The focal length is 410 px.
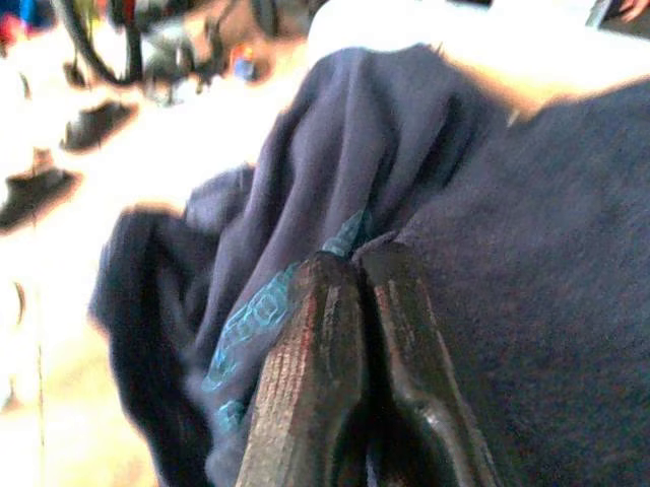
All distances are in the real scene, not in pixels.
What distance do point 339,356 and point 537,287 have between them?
57 millimetres

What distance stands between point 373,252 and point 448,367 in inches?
1.18

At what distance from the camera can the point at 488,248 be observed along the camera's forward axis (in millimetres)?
101

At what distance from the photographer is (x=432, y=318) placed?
0.213 feet

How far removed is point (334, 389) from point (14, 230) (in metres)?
1.14

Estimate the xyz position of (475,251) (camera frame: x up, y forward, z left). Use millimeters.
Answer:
(-3, 101, -37)

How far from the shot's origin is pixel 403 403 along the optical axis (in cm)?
5.7

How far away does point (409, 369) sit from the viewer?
0.06 meters

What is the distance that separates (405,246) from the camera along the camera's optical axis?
0.09 m

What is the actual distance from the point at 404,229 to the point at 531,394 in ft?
0.16

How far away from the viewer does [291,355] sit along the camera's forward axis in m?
0.06

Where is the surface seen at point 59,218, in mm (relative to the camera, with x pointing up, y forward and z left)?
(47, 955, 619)

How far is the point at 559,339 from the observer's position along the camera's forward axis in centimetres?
8.7

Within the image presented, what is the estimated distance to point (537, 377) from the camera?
0.08m

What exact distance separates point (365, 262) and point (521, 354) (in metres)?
0.04

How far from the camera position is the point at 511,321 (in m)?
0.09

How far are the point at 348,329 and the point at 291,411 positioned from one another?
0.051 feet

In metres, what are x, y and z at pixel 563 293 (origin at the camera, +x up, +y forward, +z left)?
(-0.012, 0.092, -0.053)
